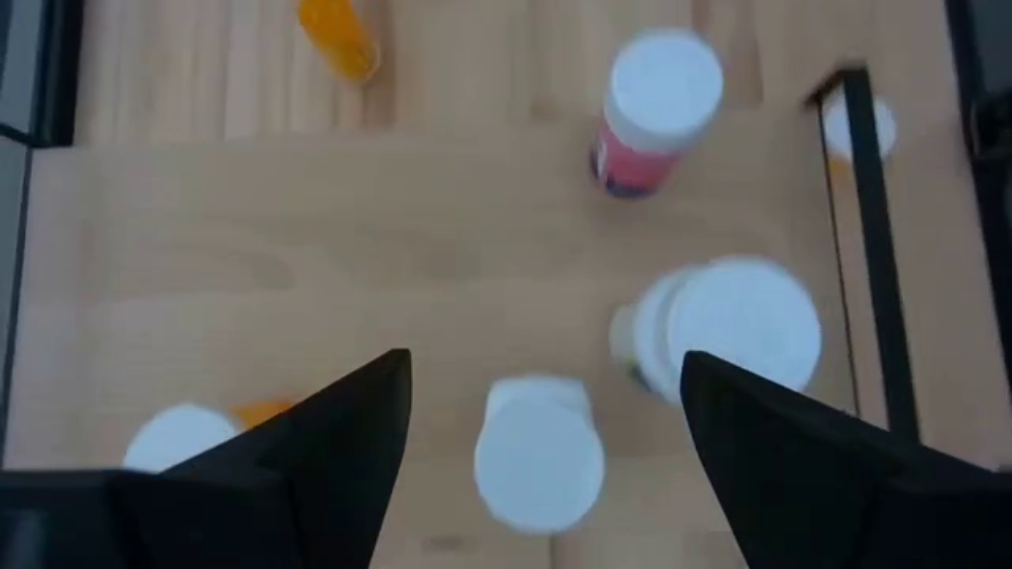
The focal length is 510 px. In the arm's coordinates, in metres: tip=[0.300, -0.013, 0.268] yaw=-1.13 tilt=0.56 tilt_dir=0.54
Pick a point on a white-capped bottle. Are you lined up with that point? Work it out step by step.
White-capped bottle: at (539, 459)
Spot straight below the gripper: (553, 385)
Gap right in the image ≈ -0.005 m
Gap up in the image ≈ -0.022 m
Image right, in the arm's axes = (cos(yaw), sin(yaw)) = (cos(-1.13), sin(-1.13)) = (0.427, -0.904)
Image up, in the arm's axes = (-sin(yaw), cos(yaw)) = (0.904, 0.427)
Move = gap right × image right + gap up × image up = -0.005 × (0.427, -0.904) + (-0.022) × (0.904, 0.427) = (-0.022, -0.005) m
Target = tip + move = (0.300, -0.013) + (-0.022, -0.005) = (0.278, -0.018) m
Distance to move = √((-0.022)² + (-0.005)²) = 0.023 m
Lined up (within 0.02 m)? 0.023 ≥ 0.02, so no
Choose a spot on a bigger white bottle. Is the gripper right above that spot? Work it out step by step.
Bigger white bottle: at (720, 324)
Spot straight below the gripper: (553, 385)
Gap right in the image ≈ 0.047 m
Gap up in the image ≈ 0.016 m
Image right, in the arm's axes = (cos(yaw), sin(yaw)) = (cos(-1.13), sin(-1.13)) = (0.427, -0.904)
Image up, in the arm's axes = (-sin(yaw), cos(yaw)) = (0.904, 0.427)
Move = gap right × image right + gap up × image up = 0.047 × (0.427, -0.904) + 0.016 × (0.904, 0.427) = (0.035, -0.036) m
Target = tip + move = (0.300, -0.013) + (0.035, -0.036) = (0.335, -0.049) m
Distance to move = √(0.035² + (-0.036)²) = 0.050 m
Lined up (within 0.02 m)? 0.050 ≥ 0.02, so no
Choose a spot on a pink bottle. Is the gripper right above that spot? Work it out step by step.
Pink bottle: at (657, 103)
Spot straight below the gripper: (553, 385)
Gap right in the image ≈ 0.038 m
Gap up in the image ≈ 0.095 m
Image right, in the arm's axes = (cos(yaw), sin(yaw)) = (cos(-1.13), sin(-1.13)) = (0.427, -0.904)
Image up, in the arm's axes = (-sin(yaw), cos(yaw)) = (0.904, 0.427)
Move = gap right × image right + gap up × image up = 0.038 × (0.427, -0.904) + 0.095 × (0.904, 0.427) = (0.102, 0.006) m
Target = tip + move = (0.300, -0.013) + (0.102, 0.006) = (0.402, -0.007) m
Distance to move = √(0.102² + 0.006²) = 0.102 m
Lined up (within 0.02 m)? 0.102 ≥ 0.02, so no
